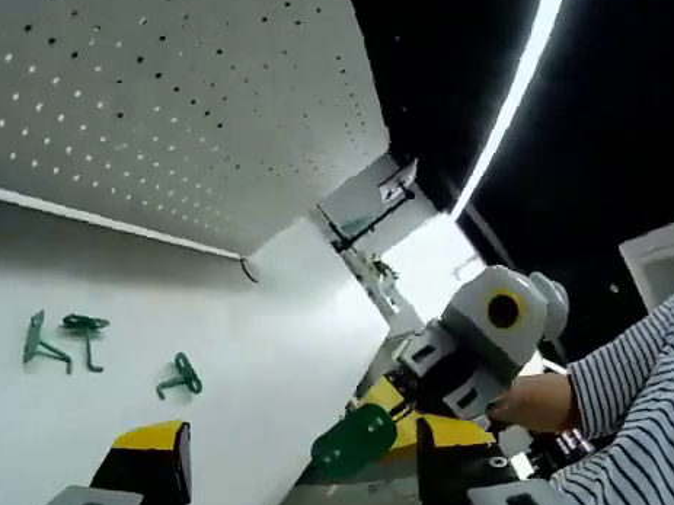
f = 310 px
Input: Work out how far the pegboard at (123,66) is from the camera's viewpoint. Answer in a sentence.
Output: The range from the camera to the pegboard at (123,66) is 6.7 in.
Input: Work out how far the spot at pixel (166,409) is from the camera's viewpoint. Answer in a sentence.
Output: The range from the camera to the spot at pixel (166,409) is 8.5 in.
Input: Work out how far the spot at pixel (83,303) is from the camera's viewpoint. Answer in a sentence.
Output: The range from the camera to the spot at pixel (83,303) is 8.1 in.
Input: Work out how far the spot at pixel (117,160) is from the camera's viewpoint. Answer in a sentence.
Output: The range from the camera to the spot at pixel (117,160) is 9.5 in.
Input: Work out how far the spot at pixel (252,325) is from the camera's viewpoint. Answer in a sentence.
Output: The range from the camera to the spot at pixel (252,325) is 18.4 in.
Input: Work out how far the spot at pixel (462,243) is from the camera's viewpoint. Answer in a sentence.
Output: The range from the camera to the spot at pixel (462,243) is 200.3 in.
